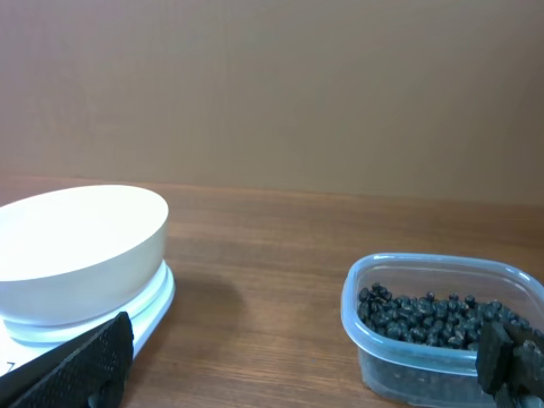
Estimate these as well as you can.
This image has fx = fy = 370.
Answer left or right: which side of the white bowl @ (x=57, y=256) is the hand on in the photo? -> Right.
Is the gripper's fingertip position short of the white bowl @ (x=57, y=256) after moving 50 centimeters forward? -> No.
